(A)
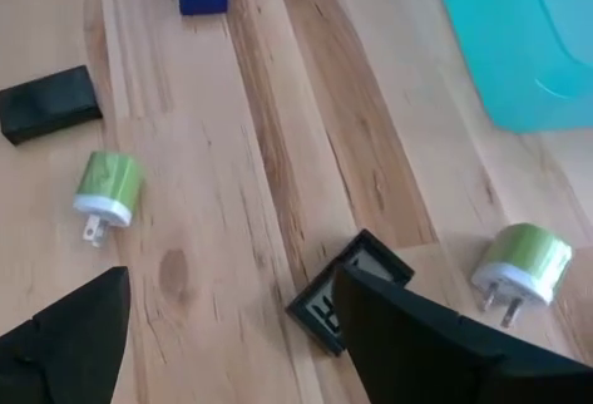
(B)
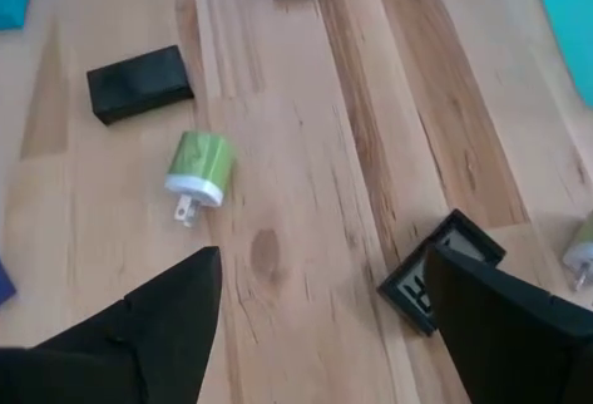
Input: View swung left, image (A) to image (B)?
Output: yes
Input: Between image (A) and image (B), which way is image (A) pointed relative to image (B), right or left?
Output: right
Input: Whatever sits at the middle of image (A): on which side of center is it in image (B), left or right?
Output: right
